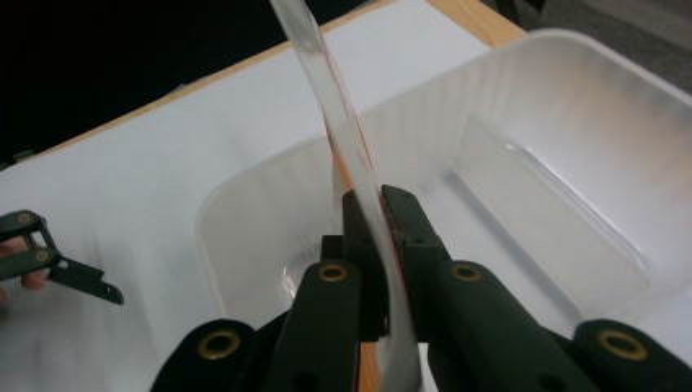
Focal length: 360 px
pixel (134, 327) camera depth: 10 in.
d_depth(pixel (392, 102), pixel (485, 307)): 5 in.
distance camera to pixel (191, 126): 13 in.
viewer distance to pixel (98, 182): 13 in.
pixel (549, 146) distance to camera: 10 in.
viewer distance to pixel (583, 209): 9 in.
